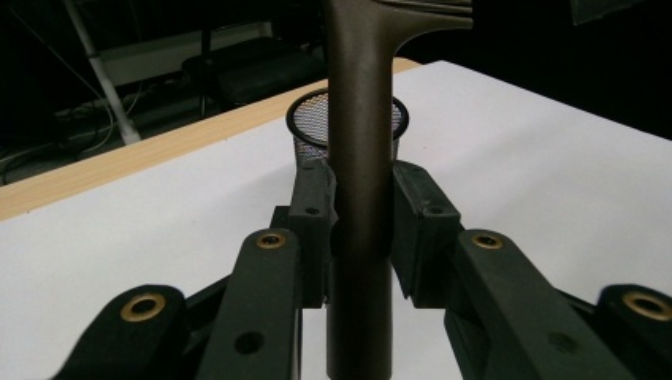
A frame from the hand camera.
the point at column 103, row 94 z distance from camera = 64in.
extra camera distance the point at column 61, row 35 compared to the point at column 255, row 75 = 12in.
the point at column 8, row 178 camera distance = 54in.
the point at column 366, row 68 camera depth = 3in.
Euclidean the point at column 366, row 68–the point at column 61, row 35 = 71in.
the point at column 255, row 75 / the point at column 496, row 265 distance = 44in.
